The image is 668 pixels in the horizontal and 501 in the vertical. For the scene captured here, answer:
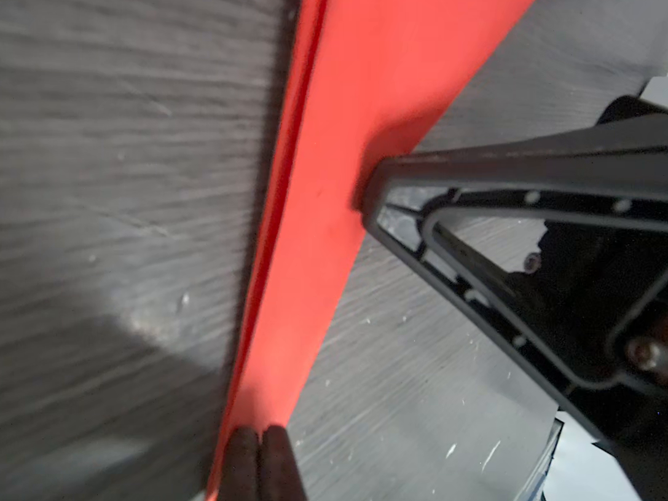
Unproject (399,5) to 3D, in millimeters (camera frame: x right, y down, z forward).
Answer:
(12, -45, 82)

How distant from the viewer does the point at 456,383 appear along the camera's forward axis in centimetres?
22.1

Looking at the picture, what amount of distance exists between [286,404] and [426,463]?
14.3cm

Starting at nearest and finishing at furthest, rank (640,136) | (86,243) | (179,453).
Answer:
(86,243), (179,453), (640,136)

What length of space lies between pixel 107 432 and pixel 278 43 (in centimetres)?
7.0

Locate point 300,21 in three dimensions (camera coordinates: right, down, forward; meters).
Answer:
(-0.006, -0.037, 0.068)

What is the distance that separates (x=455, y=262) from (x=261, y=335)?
0.047 metres

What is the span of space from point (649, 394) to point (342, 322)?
6.7cm

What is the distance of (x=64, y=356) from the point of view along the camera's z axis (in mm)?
57

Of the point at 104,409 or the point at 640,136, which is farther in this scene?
the point at 640,136

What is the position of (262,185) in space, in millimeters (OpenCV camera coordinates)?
(-14, -12, 78)

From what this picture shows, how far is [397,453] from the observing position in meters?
0.186

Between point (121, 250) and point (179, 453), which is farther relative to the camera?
point (179, 453)

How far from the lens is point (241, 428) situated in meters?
0.091

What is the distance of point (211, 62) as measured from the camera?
0.198 feet

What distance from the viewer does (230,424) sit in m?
0.091

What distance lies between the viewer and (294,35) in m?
0.071

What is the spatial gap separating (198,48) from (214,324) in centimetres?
4.8

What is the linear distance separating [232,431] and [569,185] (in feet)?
0.277

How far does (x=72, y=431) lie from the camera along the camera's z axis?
0.062 m

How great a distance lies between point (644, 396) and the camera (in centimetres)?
10.8

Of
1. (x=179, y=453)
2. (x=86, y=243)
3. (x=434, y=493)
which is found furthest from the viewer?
(x=434, y=493)

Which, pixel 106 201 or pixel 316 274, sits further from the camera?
pixel 316 274
